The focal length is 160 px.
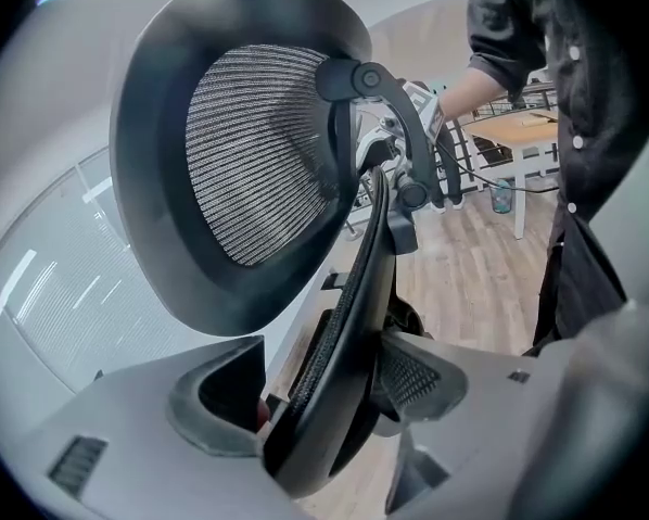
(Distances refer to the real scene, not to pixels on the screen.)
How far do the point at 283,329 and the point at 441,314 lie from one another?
3.003 ft

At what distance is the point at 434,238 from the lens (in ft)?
4.25

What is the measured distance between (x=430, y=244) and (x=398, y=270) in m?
0.37

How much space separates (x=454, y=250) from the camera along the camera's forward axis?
108.3 centimetres

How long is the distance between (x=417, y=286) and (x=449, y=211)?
97.6cm

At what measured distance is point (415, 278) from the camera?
3.770ft

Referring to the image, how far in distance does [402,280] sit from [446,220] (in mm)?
796

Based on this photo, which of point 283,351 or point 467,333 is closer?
point 283,351

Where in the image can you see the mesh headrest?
(254, 152)

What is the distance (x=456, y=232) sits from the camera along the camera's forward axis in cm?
117.6

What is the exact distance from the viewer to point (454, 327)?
2.436 ft

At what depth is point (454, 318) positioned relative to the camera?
0.77 m

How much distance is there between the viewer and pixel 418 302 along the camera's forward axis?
1000mm

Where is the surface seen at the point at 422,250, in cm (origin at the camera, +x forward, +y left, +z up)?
(129.8, -85.5, 8.2)

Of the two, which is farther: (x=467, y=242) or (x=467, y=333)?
(x=467, y=242)

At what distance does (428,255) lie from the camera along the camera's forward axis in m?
1.22

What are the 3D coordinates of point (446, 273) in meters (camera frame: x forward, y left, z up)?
(1.007, -0.869, -0.097)
